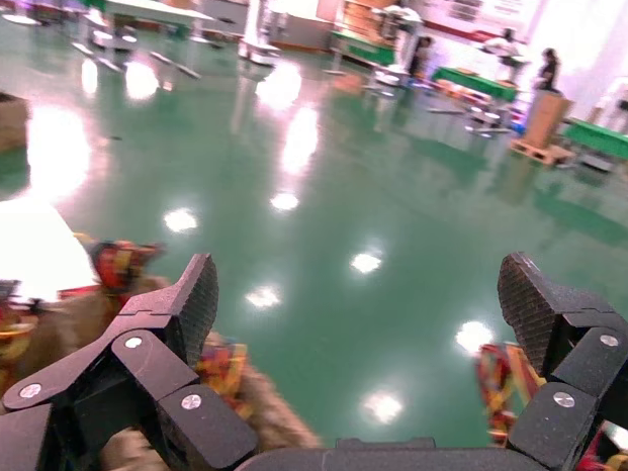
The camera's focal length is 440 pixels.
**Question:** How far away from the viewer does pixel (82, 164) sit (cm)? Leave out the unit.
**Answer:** 281.4

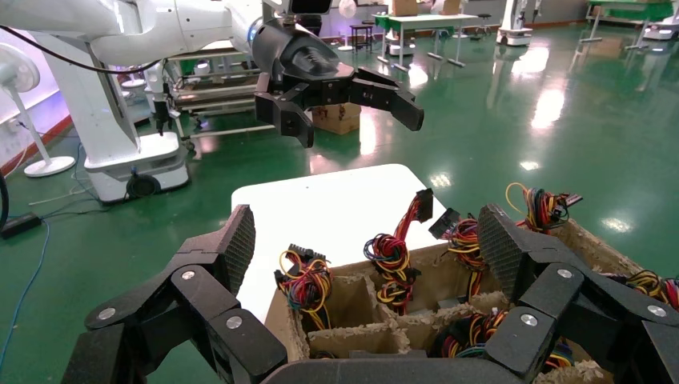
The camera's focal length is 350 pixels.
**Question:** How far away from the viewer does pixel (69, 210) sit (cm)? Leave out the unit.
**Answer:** 220.1

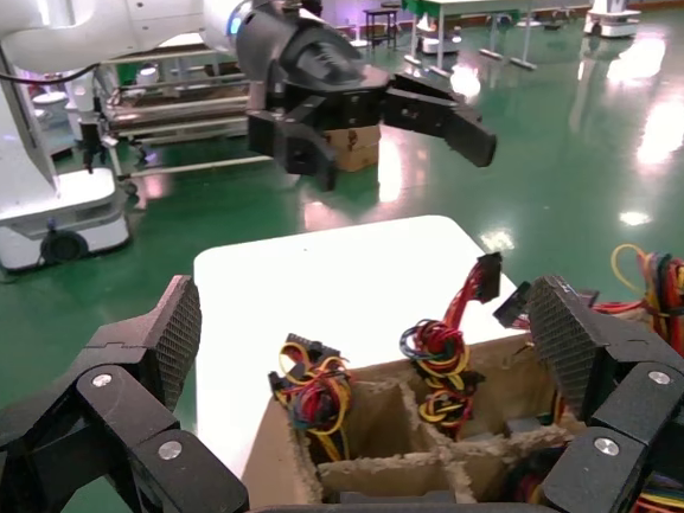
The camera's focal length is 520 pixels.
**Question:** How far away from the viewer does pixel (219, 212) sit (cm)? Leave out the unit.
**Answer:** 278.1

